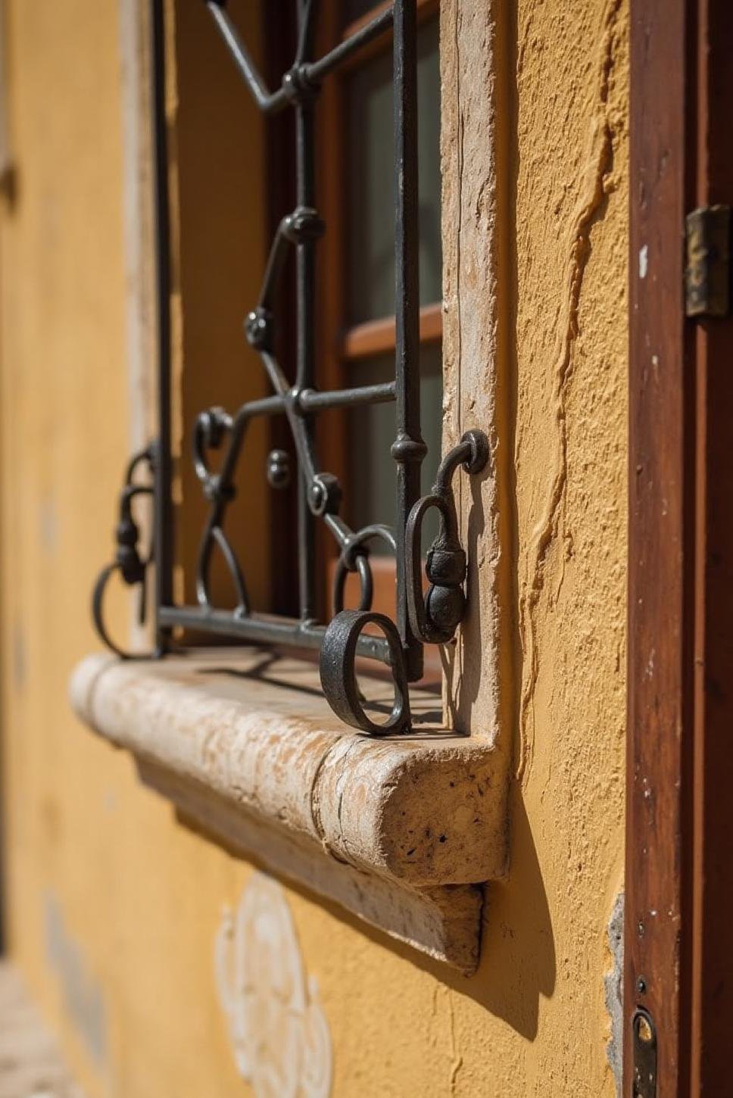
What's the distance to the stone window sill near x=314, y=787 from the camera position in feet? 4.7 feet
